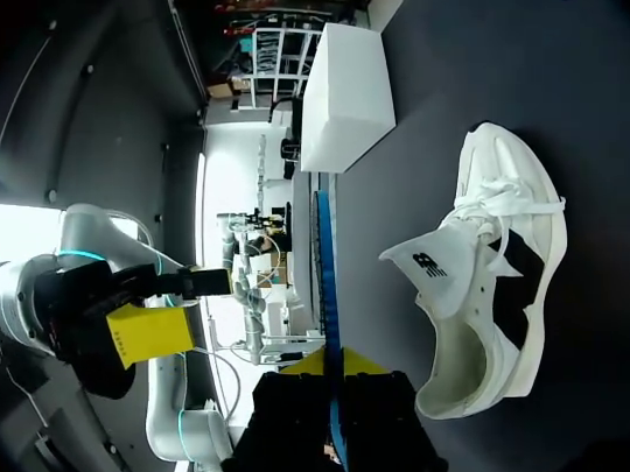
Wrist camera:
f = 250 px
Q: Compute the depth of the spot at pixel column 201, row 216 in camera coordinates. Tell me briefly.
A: The spot at pixel column 201, row 216 sits 4552 mm from the camera.
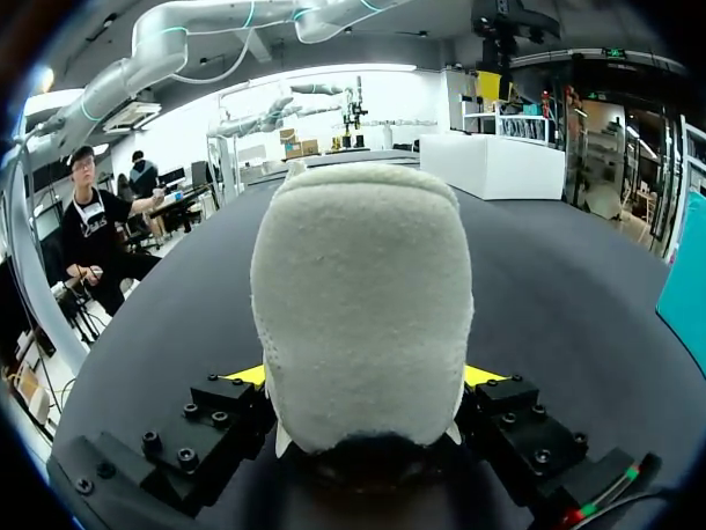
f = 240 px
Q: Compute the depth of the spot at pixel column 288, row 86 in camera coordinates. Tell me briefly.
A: The spot at pixel column 288, row 86 sits 1171 mm from the camera.
